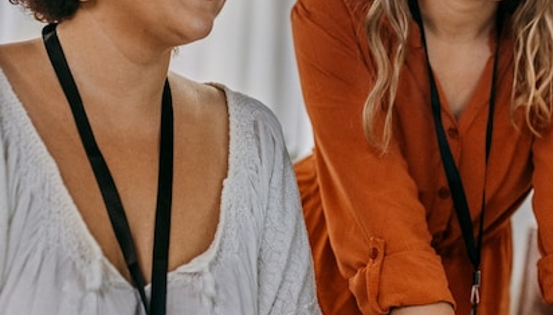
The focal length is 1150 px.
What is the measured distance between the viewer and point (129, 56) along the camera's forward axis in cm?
132

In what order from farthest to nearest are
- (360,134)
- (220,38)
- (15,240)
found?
1. (220,38)
2. (360,134)
3. (15,240)

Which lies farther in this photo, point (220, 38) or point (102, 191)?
point (220, 38)

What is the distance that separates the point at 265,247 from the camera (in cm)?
135

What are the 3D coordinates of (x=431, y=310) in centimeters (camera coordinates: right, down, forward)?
(19, 19, 146)

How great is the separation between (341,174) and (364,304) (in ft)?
0.58

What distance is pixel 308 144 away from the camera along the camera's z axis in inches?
173

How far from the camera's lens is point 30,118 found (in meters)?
1.21

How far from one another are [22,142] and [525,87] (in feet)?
2.52

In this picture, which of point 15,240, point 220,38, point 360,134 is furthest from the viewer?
point 220,38

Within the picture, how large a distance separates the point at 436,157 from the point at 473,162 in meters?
0.05

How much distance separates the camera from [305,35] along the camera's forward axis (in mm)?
1656

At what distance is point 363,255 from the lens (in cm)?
153

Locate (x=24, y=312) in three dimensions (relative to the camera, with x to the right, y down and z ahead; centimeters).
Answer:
(-24, 15, 110)

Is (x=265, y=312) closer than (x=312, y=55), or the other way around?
(x=265, y=312)

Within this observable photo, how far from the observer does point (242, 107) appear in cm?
146

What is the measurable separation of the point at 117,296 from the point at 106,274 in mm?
25

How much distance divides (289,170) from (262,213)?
0.09 m

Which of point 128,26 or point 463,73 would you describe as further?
point 463,73

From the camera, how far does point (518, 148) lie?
171 centimetres

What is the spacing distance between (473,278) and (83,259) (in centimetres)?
74

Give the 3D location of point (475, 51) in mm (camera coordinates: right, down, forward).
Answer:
(295, -158, 1756)

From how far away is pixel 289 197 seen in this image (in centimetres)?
141
